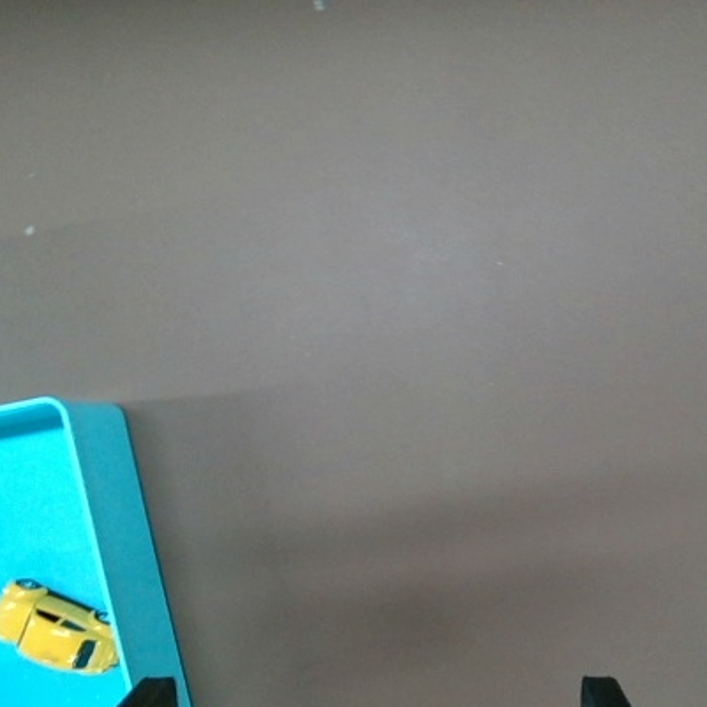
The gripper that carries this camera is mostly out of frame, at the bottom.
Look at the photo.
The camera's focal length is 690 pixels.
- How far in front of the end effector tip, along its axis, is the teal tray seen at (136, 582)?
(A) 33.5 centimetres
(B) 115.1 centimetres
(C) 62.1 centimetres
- (A) 33.5 centimetres
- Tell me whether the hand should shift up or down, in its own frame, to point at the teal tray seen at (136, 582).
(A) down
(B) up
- (A) down
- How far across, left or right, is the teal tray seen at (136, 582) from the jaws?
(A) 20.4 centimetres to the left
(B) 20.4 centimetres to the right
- (A) 20.4 centimetres to the left
